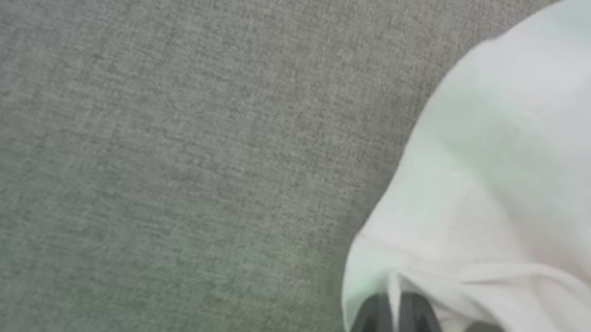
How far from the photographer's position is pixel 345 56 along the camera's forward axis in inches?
5.69

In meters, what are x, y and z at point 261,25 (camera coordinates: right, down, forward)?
(-0.008, -0.036, 0.145)

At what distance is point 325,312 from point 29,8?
99 millimetres

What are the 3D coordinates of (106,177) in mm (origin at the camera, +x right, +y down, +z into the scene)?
(-41, 3, 125)

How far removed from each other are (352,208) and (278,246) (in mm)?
21

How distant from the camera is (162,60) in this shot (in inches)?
5.42

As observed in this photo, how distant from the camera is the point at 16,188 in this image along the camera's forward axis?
0.123 metres

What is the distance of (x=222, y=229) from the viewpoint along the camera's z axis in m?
0.123

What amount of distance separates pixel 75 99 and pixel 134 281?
0.044 meters

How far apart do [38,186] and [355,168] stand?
0.230 feet

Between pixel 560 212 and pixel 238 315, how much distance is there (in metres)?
0.073

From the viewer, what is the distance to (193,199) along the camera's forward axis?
0.125 metres

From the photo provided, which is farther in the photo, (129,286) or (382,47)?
(382,47)

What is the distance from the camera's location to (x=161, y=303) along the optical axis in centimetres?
11.6

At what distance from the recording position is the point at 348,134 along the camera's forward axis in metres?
0.135

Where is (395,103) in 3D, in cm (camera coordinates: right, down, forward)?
(2.7, -1.7, 14.1)

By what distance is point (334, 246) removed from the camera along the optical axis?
0.124 meters

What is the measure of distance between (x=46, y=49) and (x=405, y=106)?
0.282ft

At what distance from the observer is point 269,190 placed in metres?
0.127
